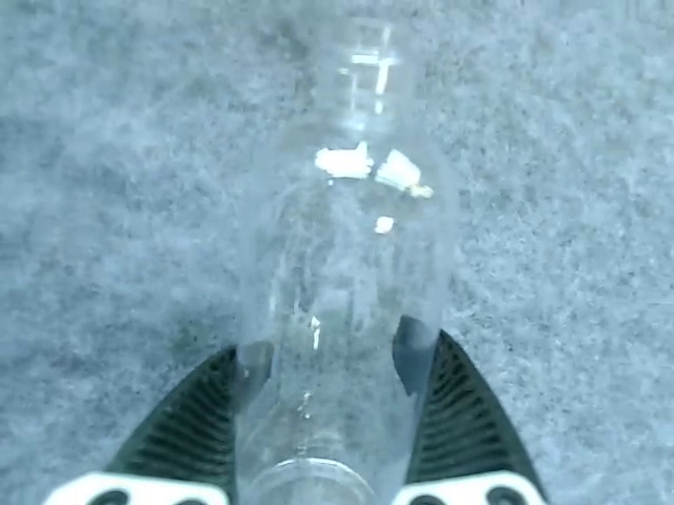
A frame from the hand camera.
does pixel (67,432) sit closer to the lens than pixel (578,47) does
Yes.

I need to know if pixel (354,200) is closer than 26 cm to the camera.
Yes.

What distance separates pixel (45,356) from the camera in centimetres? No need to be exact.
Around 13 cm.

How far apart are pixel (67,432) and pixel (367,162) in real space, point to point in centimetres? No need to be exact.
Around 11 cm.

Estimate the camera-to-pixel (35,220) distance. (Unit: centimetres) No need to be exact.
Around 13 cm.

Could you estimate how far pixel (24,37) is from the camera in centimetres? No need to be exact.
Around 14 cm.

